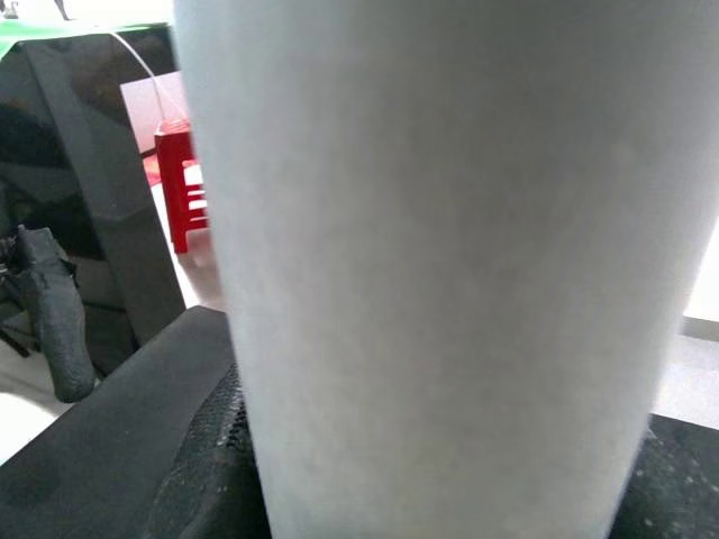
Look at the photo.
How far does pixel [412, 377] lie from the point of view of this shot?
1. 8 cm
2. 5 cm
2.
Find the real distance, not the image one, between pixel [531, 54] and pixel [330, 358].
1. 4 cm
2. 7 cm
1.
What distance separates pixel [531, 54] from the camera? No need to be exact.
4 cm
